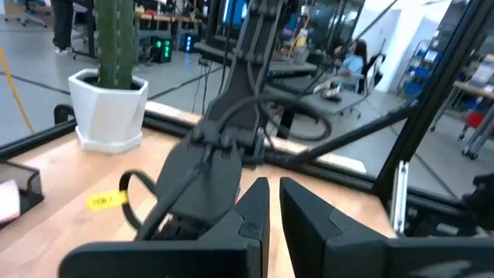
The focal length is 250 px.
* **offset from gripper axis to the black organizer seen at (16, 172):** Left by 13.7 inches and down by 4.3 inches.
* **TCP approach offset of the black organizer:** 8.8 inches.
